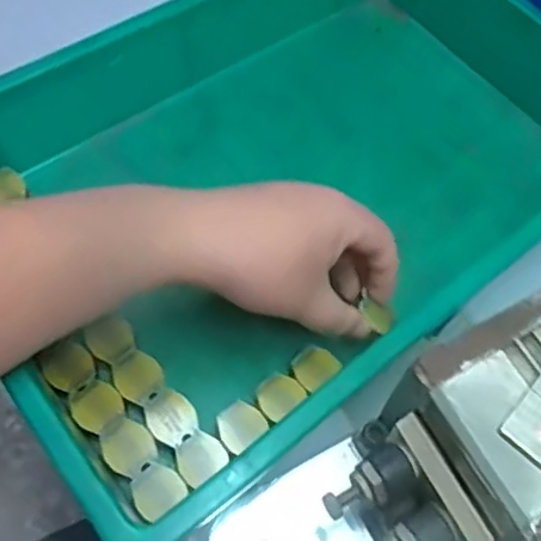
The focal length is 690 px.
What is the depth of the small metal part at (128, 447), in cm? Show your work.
Edge pixels: (107, 423), (142, 467)
True size ~ 3.0 cm
Size in the image = sqrt((142 - 107)**2 + (467 - 423)**2) = 56 px
Depth = focal length * true size / size in the image = 690 * 3.0 / 56 = 37.0 cm
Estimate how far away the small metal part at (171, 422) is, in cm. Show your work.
Edge pixels: (147, 400), (181, 443)
True size ~ 3.1 cm
Size in the image = sqrt((181 - 147)**2 + (443 - 400)**2) = 55 px
Depth = focal length * true size / size in the image = 690 * 3.1 / 55 = 38.9 cm
